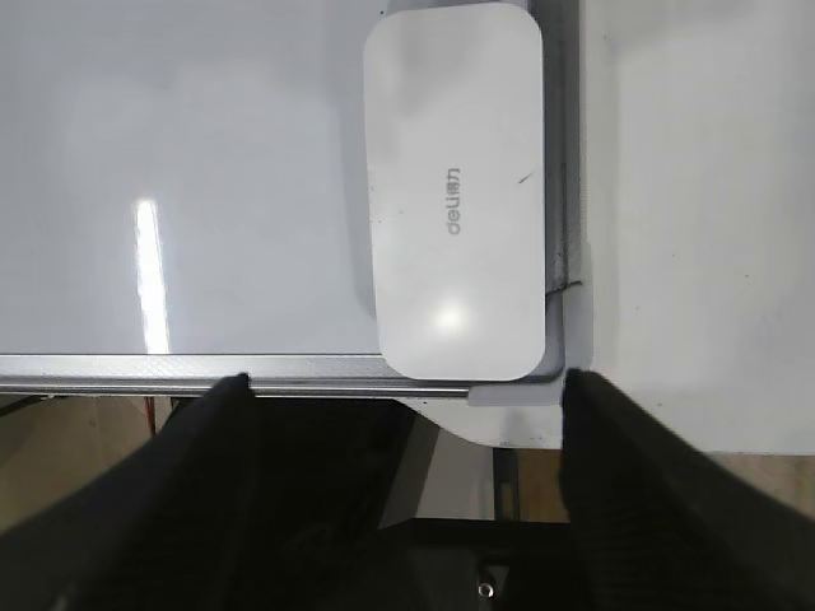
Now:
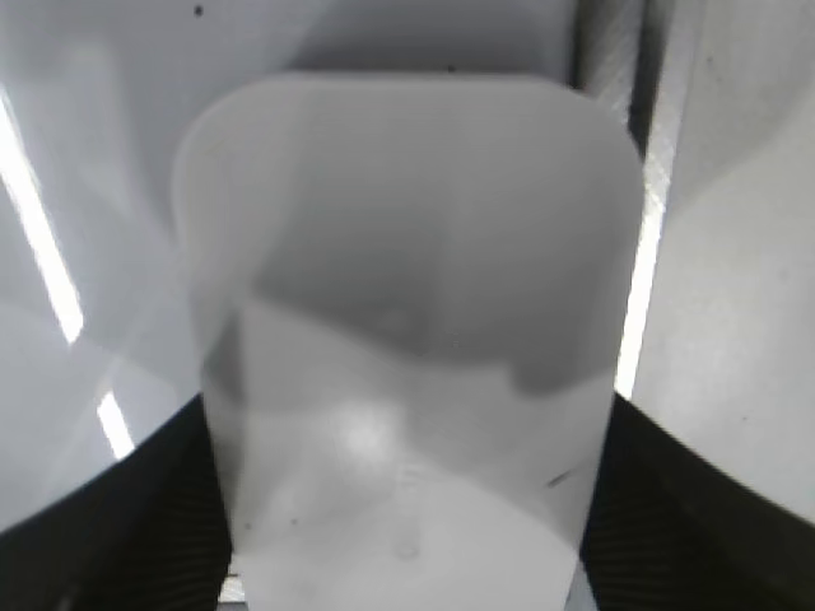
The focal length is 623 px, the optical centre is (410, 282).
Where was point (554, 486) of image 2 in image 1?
[522, 183]
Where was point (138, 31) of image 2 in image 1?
[359, 22]
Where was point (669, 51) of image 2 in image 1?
[580, 22]
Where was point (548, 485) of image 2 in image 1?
[519, 183]
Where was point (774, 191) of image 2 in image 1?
[650, 96]
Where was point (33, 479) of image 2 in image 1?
[253, 278]
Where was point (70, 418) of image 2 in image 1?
[284, 231]
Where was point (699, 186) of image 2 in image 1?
[611, 94]
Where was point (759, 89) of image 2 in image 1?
[630, 44]
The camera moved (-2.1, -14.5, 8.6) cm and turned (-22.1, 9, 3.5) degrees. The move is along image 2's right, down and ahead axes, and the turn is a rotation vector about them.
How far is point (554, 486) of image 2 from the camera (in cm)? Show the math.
In image 1: (522, 183)
Lens distortion: small
Without the rotation = (522, 183) rotated by (22.1, -9, -3.5) degrees = (416, -95)
Disparity in y = -95 - 486 = -581 px
Pixels from centre = -95 - 282 = -377 px
Depth = (focal length × move down - pixels from centre × move ahead) / disparity = (623 × (-14.5) - (-377) × 8.6) / (-581) = (-9033.5 - (-3242.2)) / (-581) = -5791.3 / (-581) = 10.0 cm
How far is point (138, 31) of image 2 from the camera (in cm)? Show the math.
In image 1: (359, 22)
Lens distortion: small
Without the rotation = (359, 22) rotated by (22.1, -9, -3.5) degrees = (195, -344)
Disparity in y = -344 - 31 = -375 px
Pixels from centre = -344 - 282 = -626 px
Depth = (focal length × move down - pixels from centre × move ahead) / disparity = (623 × (-14.5) - (-626) × 8.6) / (-375) = (-9033.5 - (-5383.6)) / (-375) = -3649.9 / (-375) = 9.7 cm
